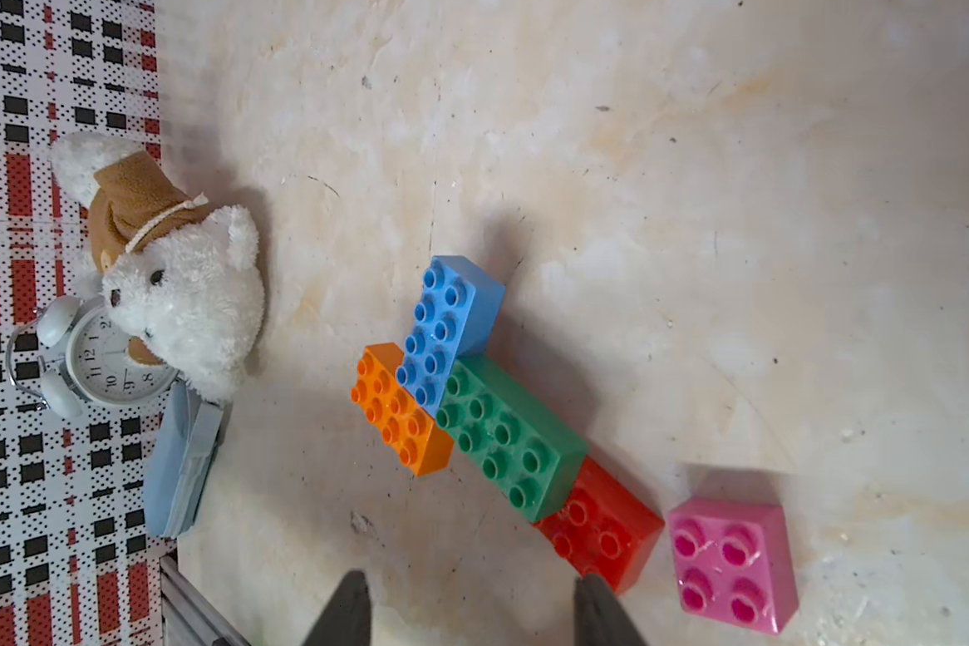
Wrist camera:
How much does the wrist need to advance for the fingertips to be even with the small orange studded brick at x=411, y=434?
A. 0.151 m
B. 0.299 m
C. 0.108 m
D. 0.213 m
A
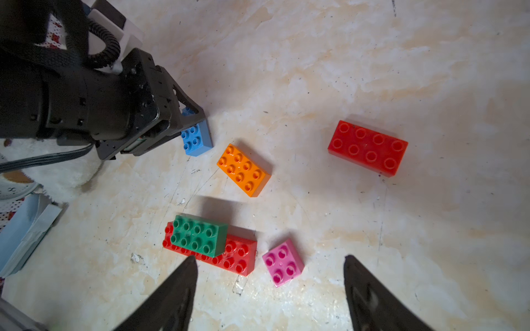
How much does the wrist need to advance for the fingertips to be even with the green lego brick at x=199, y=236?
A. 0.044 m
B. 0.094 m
B
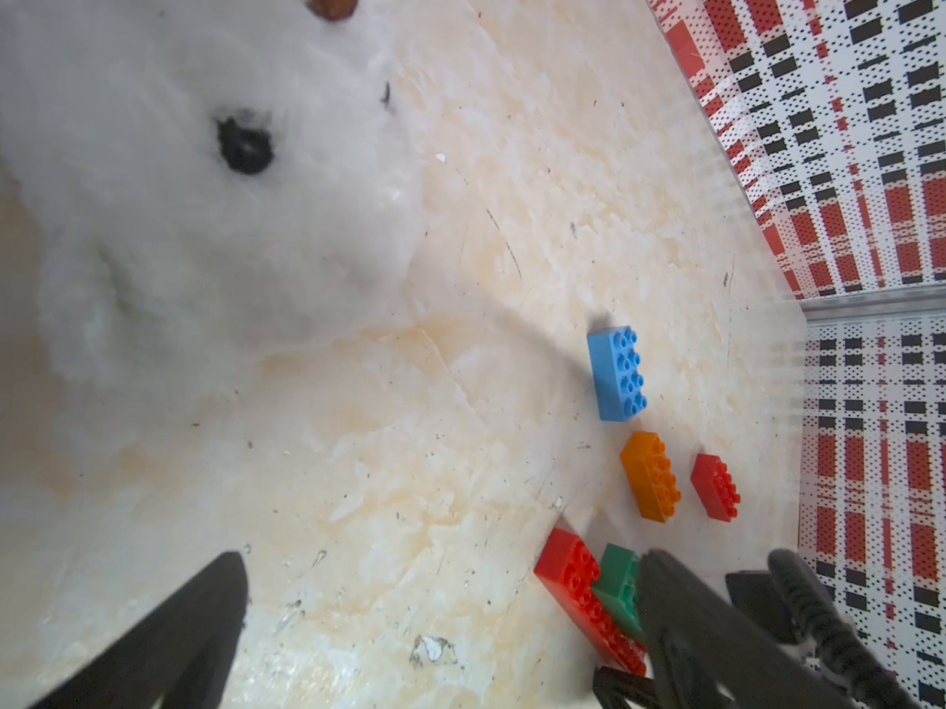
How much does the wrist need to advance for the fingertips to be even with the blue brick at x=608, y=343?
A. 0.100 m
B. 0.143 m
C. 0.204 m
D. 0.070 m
C
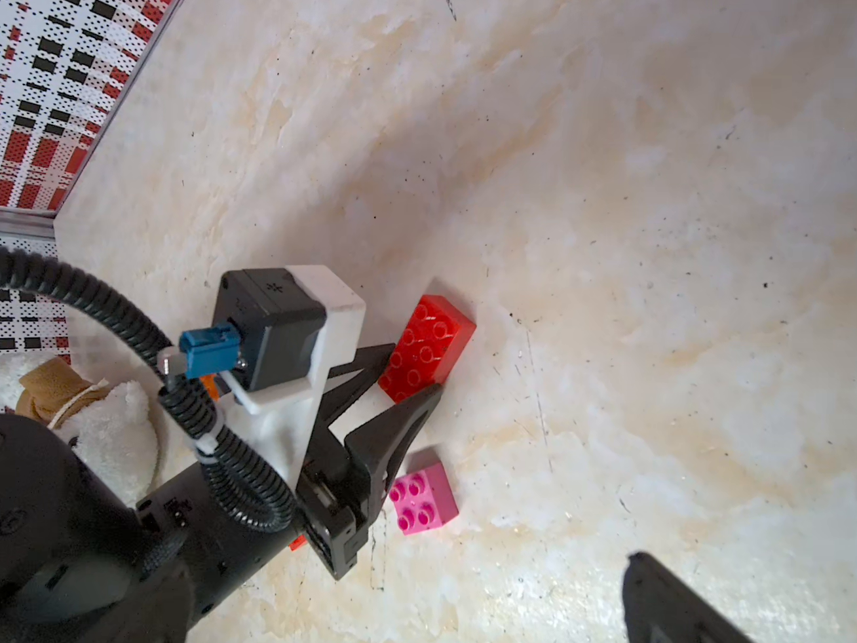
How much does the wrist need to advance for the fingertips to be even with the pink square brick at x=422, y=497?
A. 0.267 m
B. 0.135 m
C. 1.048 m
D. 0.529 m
B
